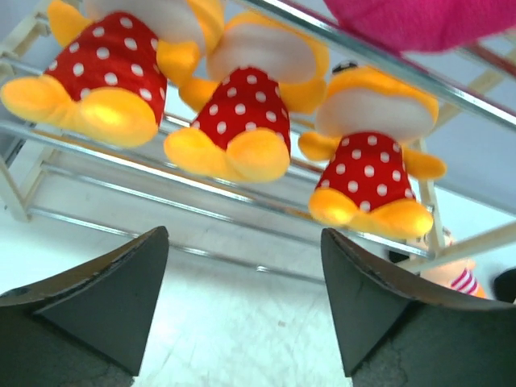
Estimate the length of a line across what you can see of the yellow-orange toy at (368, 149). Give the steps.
Physical size ≈ 13.0 cm
Edge pixels: (300, 136), (444, 164)
Size in pixels = √((444 − 300)² + (164 − 136)²) = 147 px
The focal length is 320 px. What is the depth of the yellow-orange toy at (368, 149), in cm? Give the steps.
Distance from the camera = focal length × physical size ÷ size in pixels = 320 × 13.0 ÷ 147 = 28.3 cm
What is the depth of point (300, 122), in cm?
32.5
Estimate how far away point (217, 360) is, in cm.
38.3
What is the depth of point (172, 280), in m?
0.408
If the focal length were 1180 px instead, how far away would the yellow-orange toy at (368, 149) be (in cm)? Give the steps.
Distance from the camera = focal length × physical size ÷ size in pixels = 1180 × 13.0 ÷ 147 = 104.4 cm
